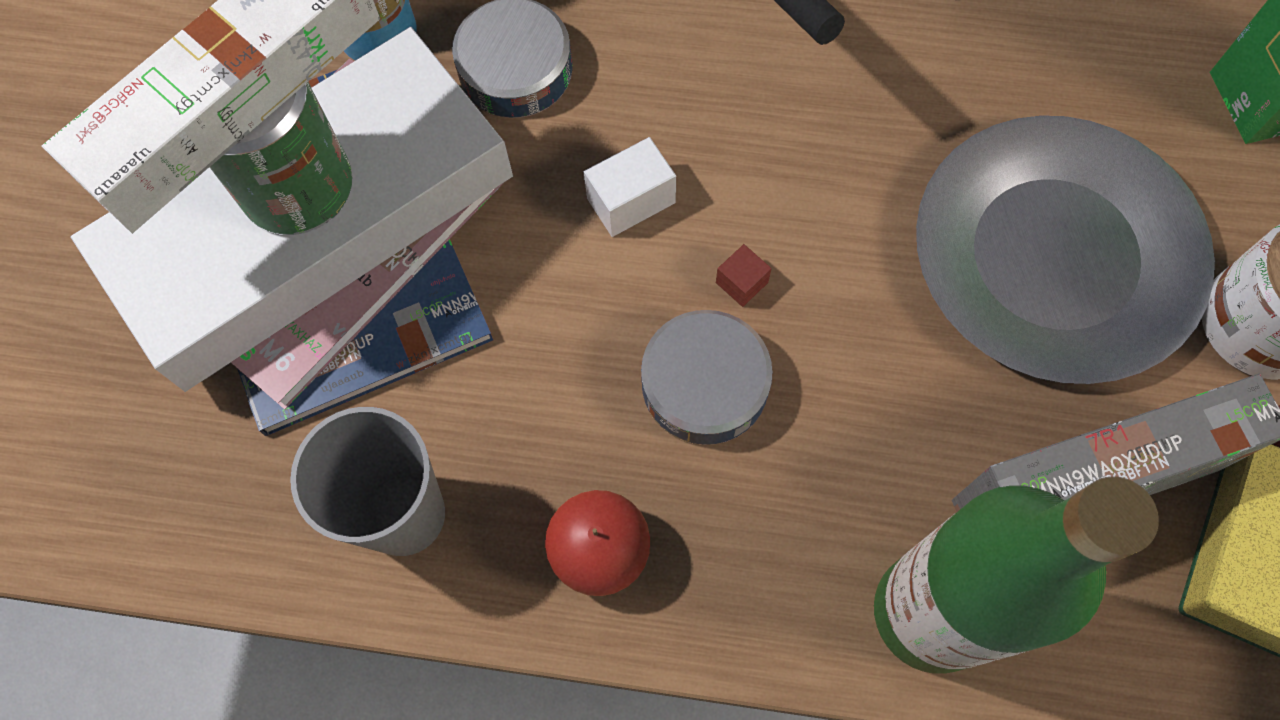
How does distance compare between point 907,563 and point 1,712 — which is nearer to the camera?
point 907,563

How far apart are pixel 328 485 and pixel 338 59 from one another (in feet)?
1.159

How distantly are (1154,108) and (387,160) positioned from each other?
552mm

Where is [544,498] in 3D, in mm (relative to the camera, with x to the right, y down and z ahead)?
(-62, 91, 738)

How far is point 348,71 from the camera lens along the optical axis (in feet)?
2.488

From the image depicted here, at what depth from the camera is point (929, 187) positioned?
0.788 metres

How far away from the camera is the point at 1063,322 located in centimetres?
76.9

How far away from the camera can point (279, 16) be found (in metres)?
0.595

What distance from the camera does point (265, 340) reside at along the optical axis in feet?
2.450

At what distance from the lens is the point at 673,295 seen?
784mm

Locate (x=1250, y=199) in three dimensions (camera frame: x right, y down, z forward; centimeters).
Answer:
(43.4, -11.4, 80.2)

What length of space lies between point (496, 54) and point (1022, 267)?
40.0cm

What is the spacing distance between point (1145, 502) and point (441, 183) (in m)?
0.472

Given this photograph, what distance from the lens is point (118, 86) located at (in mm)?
582

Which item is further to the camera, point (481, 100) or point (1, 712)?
point (1, 712)

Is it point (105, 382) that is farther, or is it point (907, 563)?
point (105, 382)

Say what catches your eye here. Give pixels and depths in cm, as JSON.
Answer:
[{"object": "box", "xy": [264, 280], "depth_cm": 70.8}, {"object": "can", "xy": [706, 377], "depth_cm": 72.7}]

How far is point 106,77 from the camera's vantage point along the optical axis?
85.0 cm
